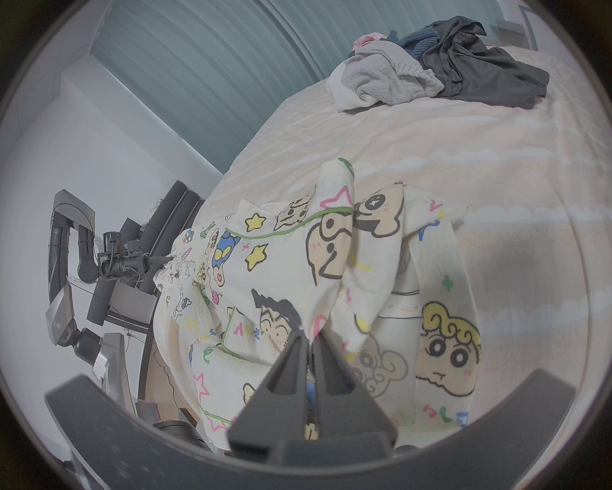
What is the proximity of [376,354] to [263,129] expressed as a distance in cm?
88.3

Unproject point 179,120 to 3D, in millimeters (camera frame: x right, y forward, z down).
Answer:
(-1375, 1253, -1358)

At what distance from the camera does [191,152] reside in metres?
1.577

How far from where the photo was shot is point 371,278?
83mm

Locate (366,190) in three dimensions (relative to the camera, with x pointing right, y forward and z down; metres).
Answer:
(0.062, 0.158, -0.056)

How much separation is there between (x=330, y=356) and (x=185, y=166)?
2257mm

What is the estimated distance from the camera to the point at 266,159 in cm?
37.2

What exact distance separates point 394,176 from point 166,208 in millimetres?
1995

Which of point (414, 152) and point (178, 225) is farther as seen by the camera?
point (178, 225)

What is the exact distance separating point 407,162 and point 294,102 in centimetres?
85.7

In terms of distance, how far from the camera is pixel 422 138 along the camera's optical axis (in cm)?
14.9

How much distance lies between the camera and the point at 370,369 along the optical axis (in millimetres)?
83

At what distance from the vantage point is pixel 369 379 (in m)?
0.080

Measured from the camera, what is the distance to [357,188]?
0.168 meters

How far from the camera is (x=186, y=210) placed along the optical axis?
5.150 feet

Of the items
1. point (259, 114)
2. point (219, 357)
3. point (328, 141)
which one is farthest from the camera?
point (259, 114)

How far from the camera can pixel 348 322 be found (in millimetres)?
83

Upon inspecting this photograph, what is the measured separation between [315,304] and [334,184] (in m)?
0.067

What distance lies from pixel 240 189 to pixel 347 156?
26.9 cm

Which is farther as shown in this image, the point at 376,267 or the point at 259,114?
the point at 259,114

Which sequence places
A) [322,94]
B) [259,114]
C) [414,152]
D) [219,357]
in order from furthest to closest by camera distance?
[259,114]
[322,94]
[414,152]
[219,357]

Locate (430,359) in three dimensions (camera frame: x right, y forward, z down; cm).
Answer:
(6.4, 6.2, 5.9)
